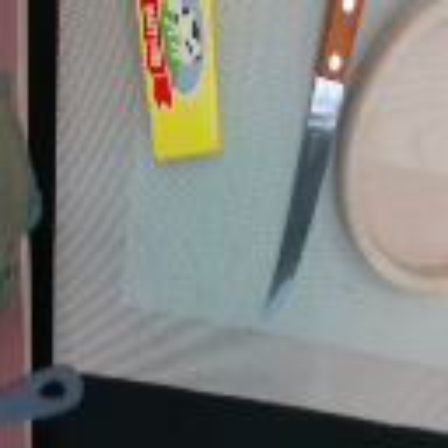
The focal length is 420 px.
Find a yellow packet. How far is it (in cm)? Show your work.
Position in the image: (176, 36)
Opposite edges: (145, 79), (215, 75)
Size in the image = √((215 − 145)² + (79 − 75)²) = 70 px
Physical size ≈ 3.5 cm
Depth = focal length × physical size ÷ size in the image = 420 × 3.5 ÷ 70 = 21.0 cm
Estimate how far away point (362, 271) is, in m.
0.267
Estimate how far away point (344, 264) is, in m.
0.265
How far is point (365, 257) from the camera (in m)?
0.248
